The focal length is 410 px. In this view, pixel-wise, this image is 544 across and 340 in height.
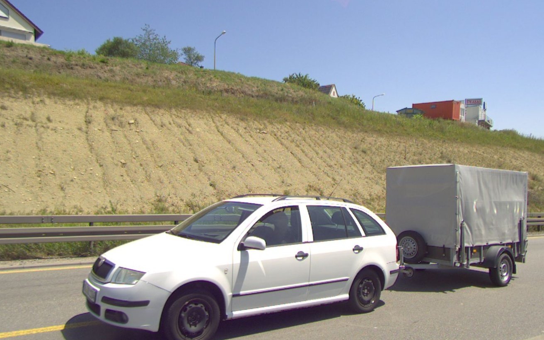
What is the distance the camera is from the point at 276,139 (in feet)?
74.6

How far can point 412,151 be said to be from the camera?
29.2 m

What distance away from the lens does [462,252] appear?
7.29 meters

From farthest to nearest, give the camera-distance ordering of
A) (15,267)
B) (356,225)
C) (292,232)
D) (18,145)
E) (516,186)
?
(18,145)
(516,186)
(15,267)
(356,225)
(292,232)

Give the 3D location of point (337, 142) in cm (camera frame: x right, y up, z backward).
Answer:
(397, 159, -2544)

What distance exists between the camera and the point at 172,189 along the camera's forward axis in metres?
15.0

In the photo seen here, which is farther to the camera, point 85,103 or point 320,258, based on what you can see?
point 85,103

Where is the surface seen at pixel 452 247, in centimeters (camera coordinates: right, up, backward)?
(321, -134, -743)

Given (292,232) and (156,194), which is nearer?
(292,232)

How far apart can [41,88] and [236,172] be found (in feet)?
31.2

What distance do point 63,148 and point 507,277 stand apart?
14.2 m

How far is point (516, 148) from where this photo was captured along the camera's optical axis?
139ft

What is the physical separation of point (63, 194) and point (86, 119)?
18.0 feet

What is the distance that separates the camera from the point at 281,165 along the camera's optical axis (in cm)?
1990

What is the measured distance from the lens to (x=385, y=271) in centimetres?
542

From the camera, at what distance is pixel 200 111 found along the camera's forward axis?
22081 millimetres

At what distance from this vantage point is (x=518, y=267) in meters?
7.72

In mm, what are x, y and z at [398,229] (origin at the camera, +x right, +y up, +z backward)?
(1780, -813, -5830)

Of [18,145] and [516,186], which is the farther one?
[18,145]

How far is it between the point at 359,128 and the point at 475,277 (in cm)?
2262

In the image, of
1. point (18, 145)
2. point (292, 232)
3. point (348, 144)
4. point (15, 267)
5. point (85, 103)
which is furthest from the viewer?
point (348, 144)

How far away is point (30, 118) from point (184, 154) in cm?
620

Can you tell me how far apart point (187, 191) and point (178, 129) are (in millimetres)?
5060
